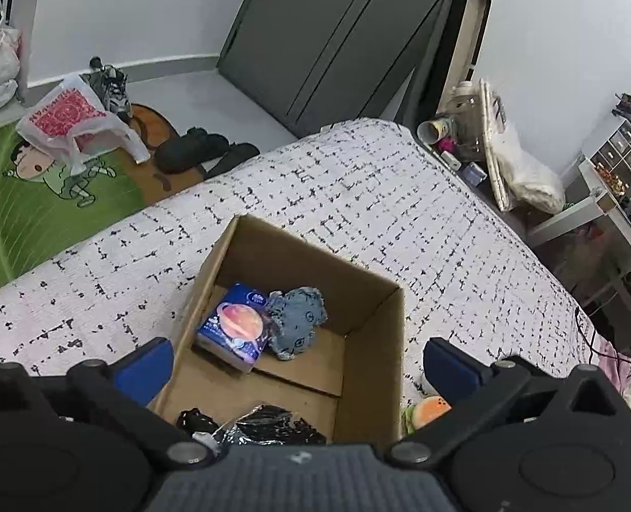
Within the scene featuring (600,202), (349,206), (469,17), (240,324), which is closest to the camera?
(240,324)

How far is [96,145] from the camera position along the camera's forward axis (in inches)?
34.88

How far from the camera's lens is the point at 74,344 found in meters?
0.24

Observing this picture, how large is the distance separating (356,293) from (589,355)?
62.4 cm

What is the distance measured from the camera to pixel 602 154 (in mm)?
808

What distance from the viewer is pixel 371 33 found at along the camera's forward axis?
1152 mm

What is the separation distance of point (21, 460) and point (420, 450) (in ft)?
0.24

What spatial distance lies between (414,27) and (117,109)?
977mm

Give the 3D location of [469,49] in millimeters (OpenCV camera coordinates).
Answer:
(468, -616, 961)

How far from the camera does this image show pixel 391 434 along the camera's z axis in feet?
0.76

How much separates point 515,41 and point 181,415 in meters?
1.25

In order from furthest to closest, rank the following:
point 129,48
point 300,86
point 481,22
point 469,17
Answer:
point 300,86, point 129,48, point 481,22, point 469,17

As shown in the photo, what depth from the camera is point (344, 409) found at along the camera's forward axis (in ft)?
1.00

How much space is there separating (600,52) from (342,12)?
88.9 cm

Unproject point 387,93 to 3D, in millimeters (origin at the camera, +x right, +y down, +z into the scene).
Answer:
(252, -561, 1230)

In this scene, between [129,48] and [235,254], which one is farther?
[129,48]

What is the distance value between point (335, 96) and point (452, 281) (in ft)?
3.38

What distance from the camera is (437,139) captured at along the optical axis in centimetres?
91.0

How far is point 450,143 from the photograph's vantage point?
92.7 cm

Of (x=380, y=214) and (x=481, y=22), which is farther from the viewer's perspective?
(x=481, y=22)

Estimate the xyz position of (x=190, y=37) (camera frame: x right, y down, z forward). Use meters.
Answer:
(-0.485, -0.858, 1.272)

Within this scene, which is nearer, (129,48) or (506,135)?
(506,135)

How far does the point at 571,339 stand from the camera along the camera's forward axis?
0.59 m
